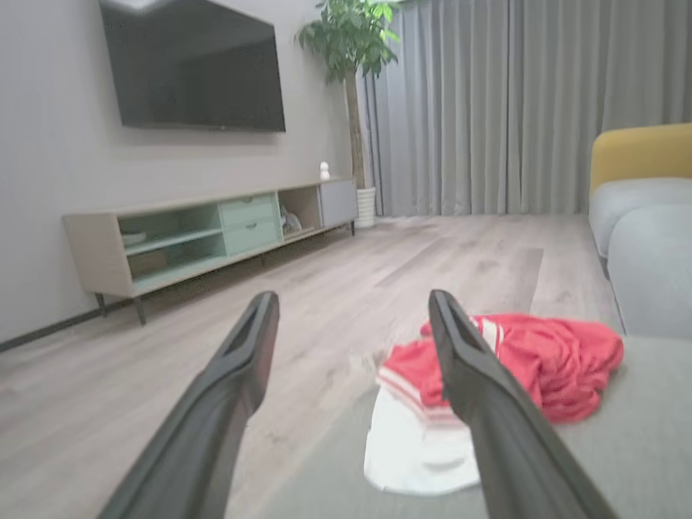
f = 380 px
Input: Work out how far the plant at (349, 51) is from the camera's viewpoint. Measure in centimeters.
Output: roughly 319 centimeters
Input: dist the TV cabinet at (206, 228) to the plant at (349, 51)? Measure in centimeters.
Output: roughly 208 centimeters
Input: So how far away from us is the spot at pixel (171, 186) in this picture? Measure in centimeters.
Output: roughly 218 centimeters
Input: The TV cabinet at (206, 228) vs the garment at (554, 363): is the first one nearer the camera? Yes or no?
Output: no
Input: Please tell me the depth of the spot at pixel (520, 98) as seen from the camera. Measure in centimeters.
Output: roughly 338 centimeters
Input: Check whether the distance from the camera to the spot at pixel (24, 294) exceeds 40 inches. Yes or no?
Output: yes
